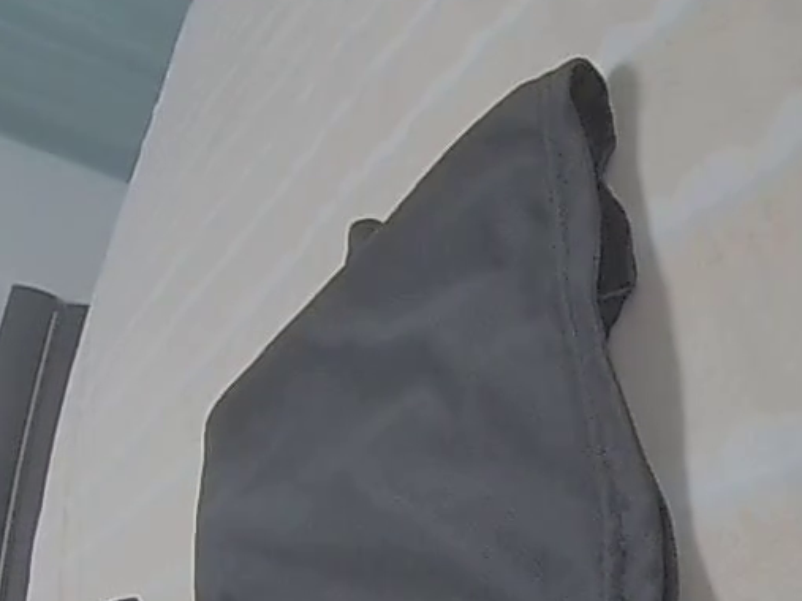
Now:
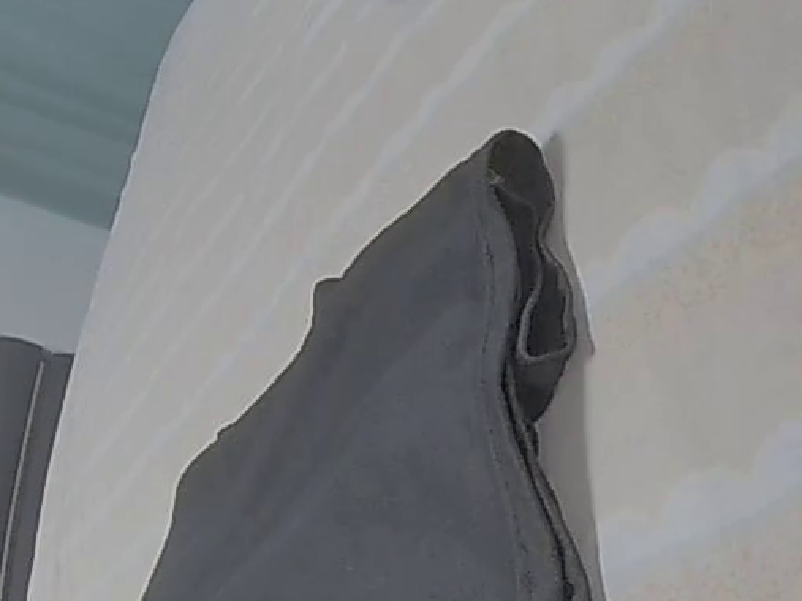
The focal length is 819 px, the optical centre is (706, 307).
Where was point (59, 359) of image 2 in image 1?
[72, 310]
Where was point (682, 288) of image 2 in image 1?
[749, 229]
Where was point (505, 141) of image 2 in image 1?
[575, 68]
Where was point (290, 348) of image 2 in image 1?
[320, 289]
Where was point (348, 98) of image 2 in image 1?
[387, 42]
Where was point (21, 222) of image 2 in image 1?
[40, 170]
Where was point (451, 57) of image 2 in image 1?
out of view
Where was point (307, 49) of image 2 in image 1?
out of view
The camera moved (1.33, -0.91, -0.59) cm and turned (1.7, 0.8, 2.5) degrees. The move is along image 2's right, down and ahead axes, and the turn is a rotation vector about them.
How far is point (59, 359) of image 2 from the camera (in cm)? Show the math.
Same point in image 1: (72, 310)
Lens distortion: too large to triangulate
Depth by eye ~ 219.7 cm
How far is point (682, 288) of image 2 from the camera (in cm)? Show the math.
Same point in image 1: (749, 229)
Lens distortion: small
Corrected for the turn = (749, 229) rotated by (-1.7, -0.8, -2.5) degrees = (735, 252)
Shift in x = 735 - 682 = 53 px
Pixels from centre = 735 - 706 = 29 px
Depth = (focal length * move right - pixels from centre * move ahead) / shift = (819 * 1.33 - 29 * (-0.59)) / 53 = (1089.27 - (-17.11)) / 53 = 1106.38 / 53 = 20.9 cm
